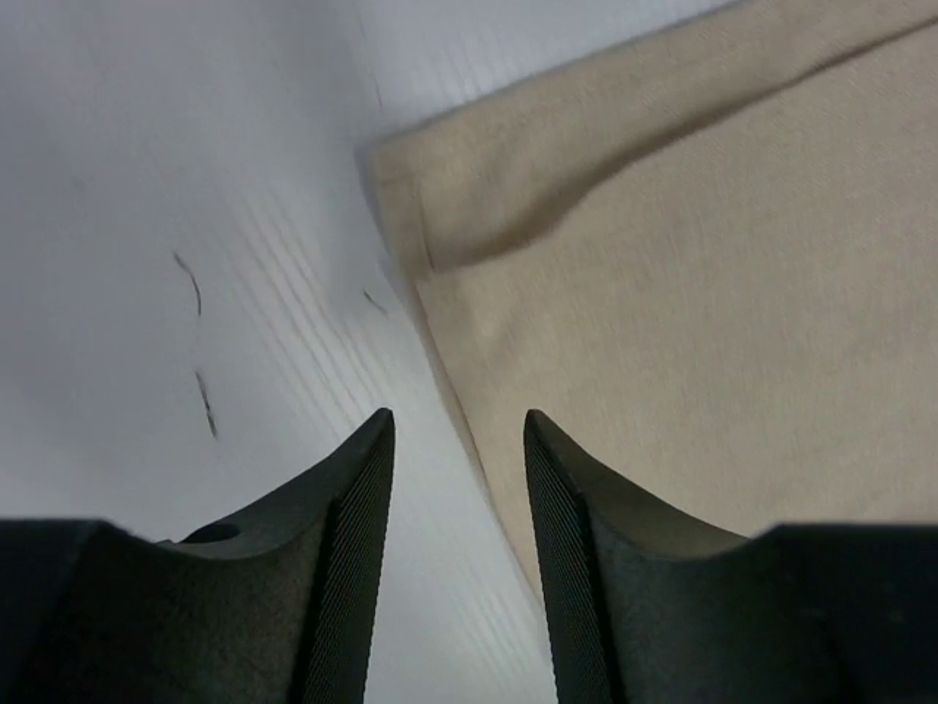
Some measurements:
1. how far ahead along the gripper direction is the cloth at (666, 245)
Give it in metres.
0.061 meters.
2. Sideways, where's the cloth at (666, 245) compared to the fingertips in metres?
Right: 0.066 meters.
